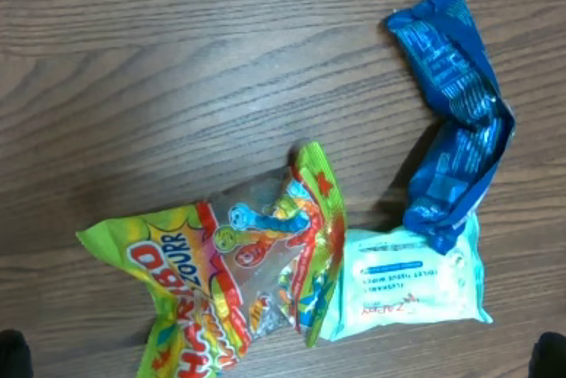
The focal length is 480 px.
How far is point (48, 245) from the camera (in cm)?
31.3
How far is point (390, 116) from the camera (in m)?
0.348
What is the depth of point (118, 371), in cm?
33.3
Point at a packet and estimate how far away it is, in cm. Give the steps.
Position in the image: (406, 283)
Endpoints: (395, 231), (405, 322)
Apparent span = √((405 − 395)² + (322 − 231)²) = 92 px
Real span ≈ 6.5 cm
Depth = focal length × real span / apparent span = 480 × 6.5 / 92 = 33.9 cm
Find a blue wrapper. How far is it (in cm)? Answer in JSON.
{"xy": [435, 29], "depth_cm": 31.6}
